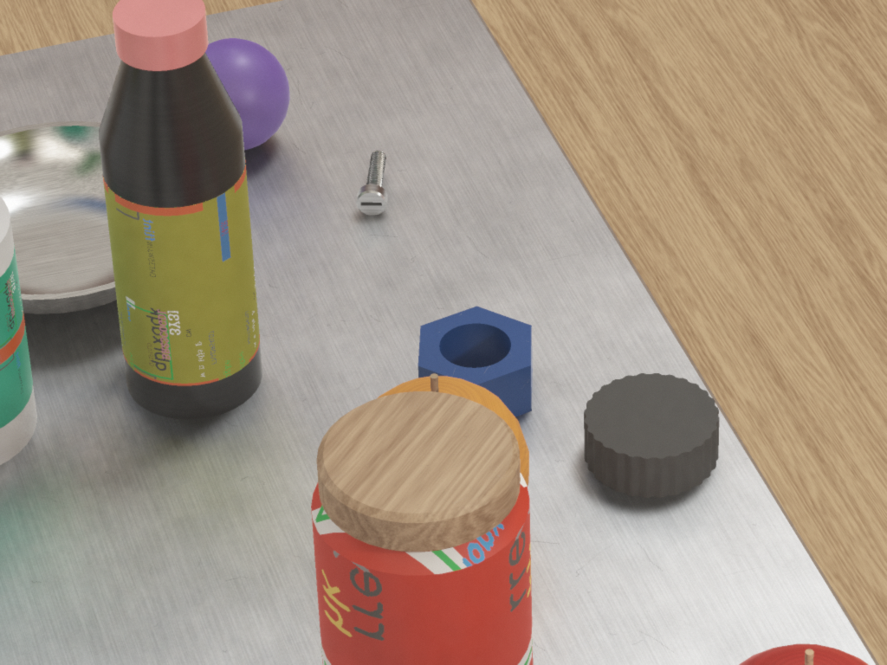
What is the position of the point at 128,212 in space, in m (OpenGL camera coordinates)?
(-0.104, 0.040, -1.131)

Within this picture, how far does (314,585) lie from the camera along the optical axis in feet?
3.64

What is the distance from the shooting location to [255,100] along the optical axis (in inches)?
50.37

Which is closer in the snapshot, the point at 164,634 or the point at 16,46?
the point at 164,634

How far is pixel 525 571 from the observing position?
102.6 cm

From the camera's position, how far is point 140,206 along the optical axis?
1.13 meters

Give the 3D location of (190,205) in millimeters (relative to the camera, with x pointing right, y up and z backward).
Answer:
(-83, 42, -1125)

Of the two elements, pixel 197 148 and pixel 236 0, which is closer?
pixel 197 148

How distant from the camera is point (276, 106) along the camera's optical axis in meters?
1.29

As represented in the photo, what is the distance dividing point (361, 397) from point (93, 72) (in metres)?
0.24

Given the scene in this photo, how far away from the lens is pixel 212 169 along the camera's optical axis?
112.1 centimetres

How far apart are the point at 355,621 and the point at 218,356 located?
17.5cm

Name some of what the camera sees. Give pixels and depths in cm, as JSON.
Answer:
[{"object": "bolt", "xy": [373, 189], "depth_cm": 126.4}, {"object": "nut", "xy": [482, 354], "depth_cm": 119.2}]

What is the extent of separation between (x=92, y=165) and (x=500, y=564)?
337mm

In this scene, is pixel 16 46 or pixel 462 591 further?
pixel 16 46

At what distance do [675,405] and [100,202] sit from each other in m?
0.25

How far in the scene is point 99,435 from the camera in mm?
1175

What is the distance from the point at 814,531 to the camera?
89.87 inches
